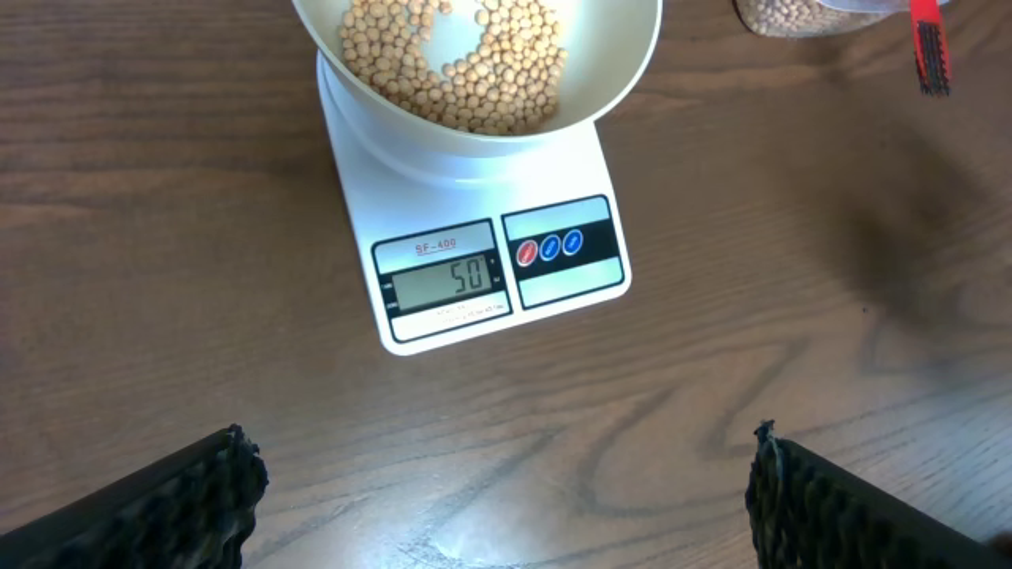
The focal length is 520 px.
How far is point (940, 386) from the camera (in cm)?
38.1
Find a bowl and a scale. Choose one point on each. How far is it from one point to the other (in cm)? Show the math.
Bowl: at (609, 26), depth: about 25.8 cm
Scale: at (490, 239), depth: about 28.6 cm
Difference across the image: about 12.2 cm
Depth difference = 28.6 - 25.8 = 2.8 cm
Straight-line distance = sqrt(difference across the image^2 + depth difference^2) = sqrt(12.2^2 + 2.8^2) = 12.5 cm
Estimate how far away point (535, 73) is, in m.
0.28
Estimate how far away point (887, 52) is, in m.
0.42
